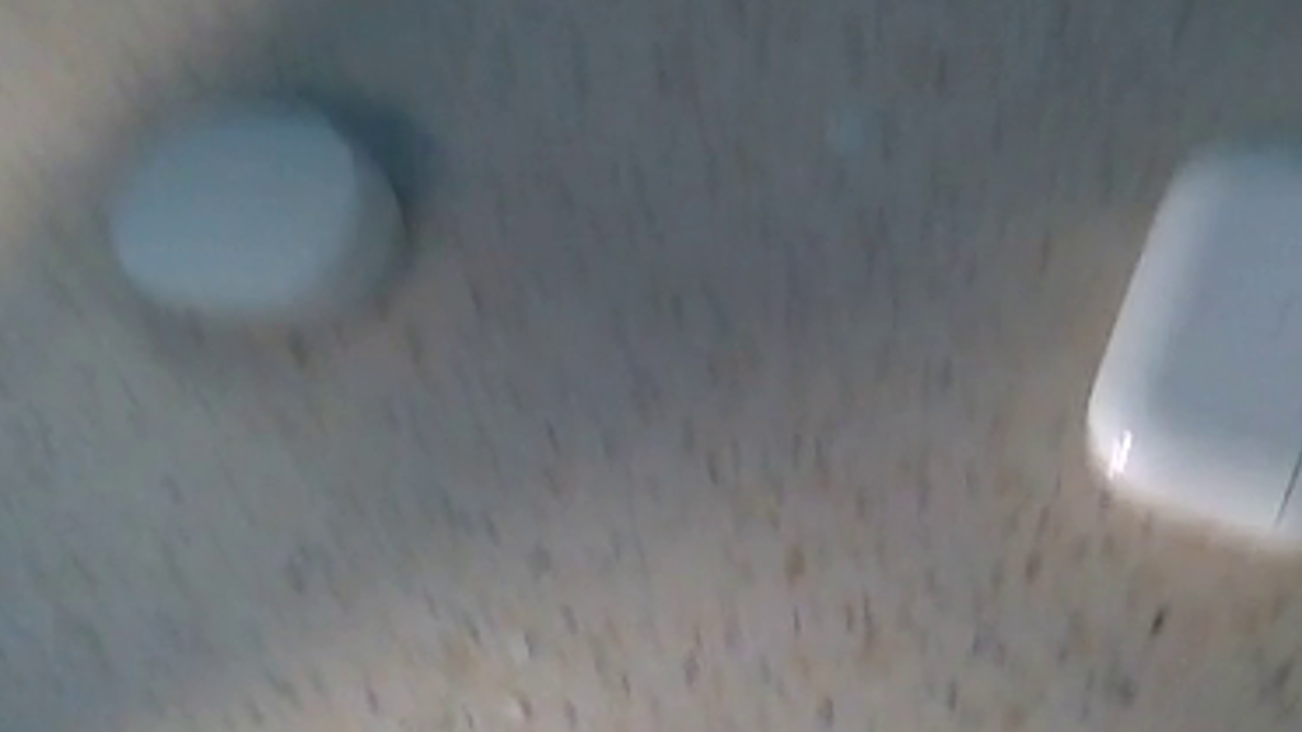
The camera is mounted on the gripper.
compared to the white pebble case located at <260, 215>, the white squared case located at <1286, 341> is more to the right in this shot.
In image terms, the vertical direction the white squared case located at <1286, 341> must move to reach the white pebble case located at <260, 215> is up.
